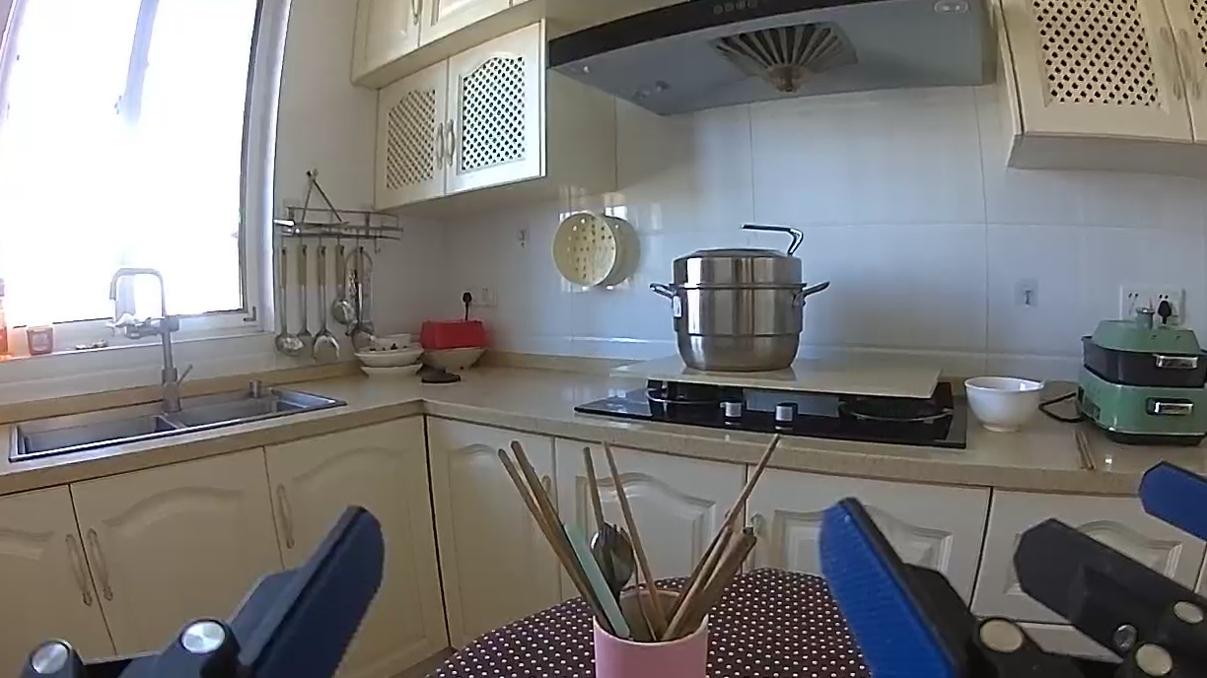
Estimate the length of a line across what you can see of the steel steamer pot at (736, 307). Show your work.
True span ≈ 34.3 cm
Edge pixels: (673, 329), (827, 286)
Span in pixels = √((827 - 673)² + (329 - 286)²) = 160 px
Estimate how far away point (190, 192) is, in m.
1.48
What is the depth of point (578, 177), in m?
1.61
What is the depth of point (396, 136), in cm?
184.4
